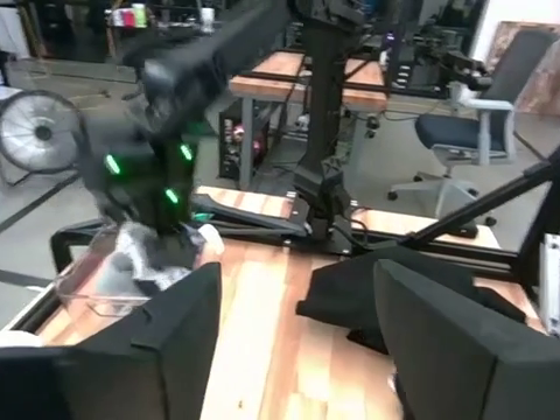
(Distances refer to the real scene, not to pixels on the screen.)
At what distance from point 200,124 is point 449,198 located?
8.529ft

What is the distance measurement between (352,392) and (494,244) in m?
0.487

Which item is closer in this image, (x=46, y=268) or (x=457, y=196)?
(x=46, y=268)

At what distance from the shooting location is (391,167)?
321.0cm

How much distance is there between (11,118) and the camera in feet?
8.040

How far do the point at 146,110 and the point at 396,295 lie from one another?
37.2 cm

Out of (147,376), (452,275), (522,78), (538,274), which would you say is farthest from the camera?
(522,78)

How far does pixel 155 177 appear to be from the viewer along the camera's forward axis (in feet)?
1.419

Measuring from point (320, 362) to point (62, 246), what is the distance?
48.3 cm

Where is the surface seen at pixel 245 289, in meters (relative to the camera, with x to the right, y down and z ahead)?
(-0.057, 0.131, 0.619)

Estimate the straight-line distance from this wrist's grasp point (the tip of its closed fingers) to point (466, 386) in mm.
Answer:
51

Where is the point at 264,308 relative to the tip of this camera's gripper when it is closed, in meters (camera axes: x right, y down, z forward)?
(-0.032, 0.133, 0.476)

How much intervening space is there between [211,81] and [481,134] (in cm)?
235.8

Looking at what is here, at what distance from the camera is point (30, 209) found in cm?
228.1

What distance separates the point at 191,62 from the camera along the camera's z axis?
0.397m

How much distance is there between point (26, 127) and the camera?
2.496 m

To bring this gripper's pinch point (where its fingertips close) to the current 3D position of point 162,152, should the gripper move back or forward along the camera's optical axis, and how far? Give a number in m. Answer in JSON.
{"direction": "forward", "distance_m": 0.309}

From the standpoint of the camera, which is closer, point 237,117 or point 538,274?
point 538,274

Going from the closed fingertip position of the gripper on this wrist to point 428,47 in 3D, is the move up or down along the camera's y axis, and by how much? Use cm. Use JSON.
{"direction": "up", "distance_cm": 88.8}

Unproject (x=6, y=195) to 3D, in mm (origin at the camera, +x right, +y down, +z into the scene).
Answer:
(-1798, -96, 2404)

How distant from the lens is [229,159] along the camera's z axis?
2.805 metres

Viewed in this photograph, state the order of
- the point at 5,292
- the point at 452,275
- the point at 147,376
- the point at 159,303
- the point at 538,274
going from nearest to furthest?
the point at 147,376 < the point at 159,303 < the point at 452,275 < the point at 538,274 < the point at 5,292

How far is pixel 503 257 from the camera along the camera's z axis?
2.358ft

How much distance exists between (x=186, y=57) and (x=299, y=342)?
1.297ft

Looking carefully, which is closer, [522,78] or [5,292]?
[5,292]

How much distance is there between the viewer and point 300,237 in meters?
0.722

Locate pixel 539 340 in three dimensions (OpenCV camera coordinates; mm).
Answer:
(43, 22, 64)
